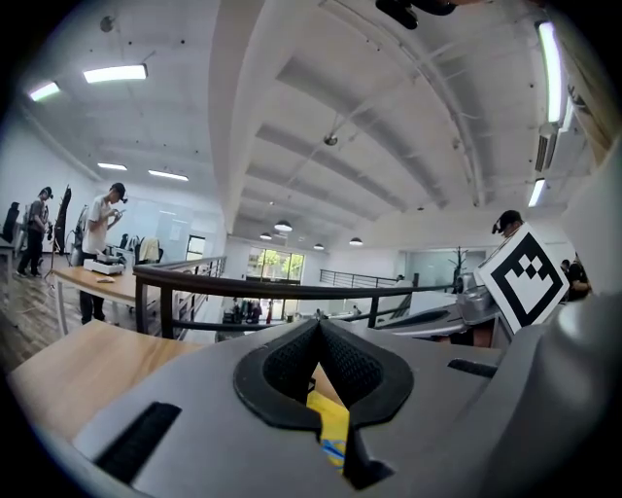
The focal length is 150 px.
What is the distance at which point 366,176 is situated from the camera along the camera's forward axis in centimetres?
378.5

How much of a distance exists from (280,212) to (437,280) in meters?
7.228

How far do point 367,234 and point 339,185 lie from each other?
2997 mm

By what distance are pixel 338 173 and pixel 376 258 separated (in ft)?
13.124

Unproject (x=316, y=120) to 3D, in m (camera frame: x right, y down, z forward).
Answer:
(0.038, -2.379, 2.224)

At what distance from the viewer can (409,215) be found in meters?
5.136

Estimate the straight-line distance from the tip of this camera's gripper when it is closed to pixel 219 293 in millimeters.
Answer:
661

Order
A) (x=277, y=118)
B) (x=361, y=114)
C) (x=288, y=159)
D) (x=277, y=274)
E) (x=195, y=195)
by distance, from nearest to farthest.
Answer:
(x=361, y=114) < (x=277, y=118) < (x=288, y=159) < (x=195, y=195) < (x=277, y=274)

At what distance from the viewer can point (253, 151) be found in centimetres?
314.4

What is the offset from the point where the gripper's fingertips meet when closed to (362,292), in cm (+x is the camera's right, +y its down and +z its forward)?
(35.7, 27.8, 93.9)

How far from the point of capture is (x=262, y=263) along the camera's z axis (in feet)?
21.394

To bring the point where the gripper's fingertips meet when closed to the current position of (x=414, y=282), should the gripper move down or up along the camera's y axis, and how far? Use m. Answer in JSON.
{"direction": "down", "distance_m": 1.175}

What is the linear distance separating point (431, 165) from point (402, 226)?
3000mm

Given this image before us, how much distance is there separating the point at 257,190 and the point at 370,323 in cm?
534.0

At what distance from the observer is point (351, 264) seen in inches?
268.19

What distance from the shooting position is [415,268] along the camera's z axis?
18.289ft

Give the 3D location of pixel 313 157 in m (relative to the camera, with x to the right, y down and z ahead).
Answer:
(-0.021, -2.198, 3.216)

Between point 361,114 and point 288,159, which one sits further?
point 288,159

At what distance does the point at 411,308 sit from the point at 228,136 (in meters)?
2.241

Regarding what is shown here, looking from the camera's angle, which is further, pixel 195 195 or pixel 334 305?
pixel 334 305

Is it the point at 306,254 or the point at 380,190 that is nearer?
the point at 380,190

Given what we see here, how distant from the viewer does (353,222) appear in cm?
700.1

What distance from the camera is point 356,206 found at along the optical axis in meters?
5.696

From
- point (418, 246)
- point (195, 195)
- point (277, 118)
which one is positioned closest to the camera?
point (277, 118)

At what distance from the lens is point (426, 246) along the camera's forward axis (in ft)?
15.006

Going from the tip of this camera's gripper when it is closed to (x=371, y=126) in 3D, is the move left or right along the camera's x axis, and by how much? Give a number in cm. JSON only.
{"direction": "right", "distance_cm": 102.9}

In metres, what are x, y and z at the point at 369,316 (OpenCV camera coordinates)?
(0.486, 0.601, 1.177)
